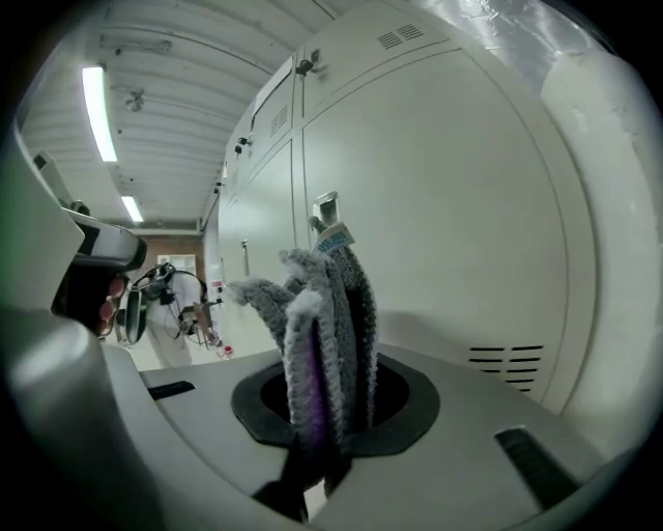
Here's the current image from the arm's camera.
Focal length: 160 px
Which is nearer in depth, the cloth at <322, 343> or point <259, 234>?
The cloth at <322, 343>
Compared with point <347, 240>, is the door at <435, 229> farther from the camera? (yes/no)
Yes
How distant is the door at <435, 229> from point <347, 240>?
0.085 m
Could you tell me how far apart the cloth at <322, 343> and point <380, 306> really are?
0.109 m
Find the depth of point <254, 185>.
0.329 m
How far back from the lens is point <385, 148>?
0.134 m
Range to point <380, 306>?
0.147 m
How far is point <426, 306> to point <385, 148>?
0.155 m
